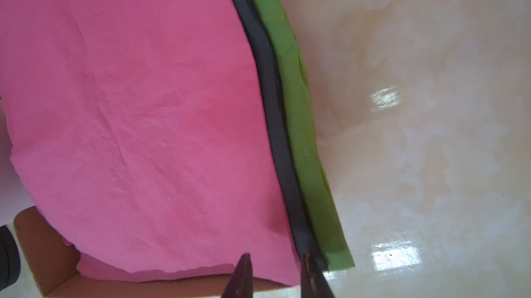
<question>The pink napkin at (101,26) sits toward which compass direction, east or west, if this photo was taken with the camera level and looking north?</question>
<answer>west</answer>
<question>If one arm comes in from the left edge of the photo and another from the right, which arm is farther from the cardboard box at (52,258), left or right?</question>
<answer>right</answer>
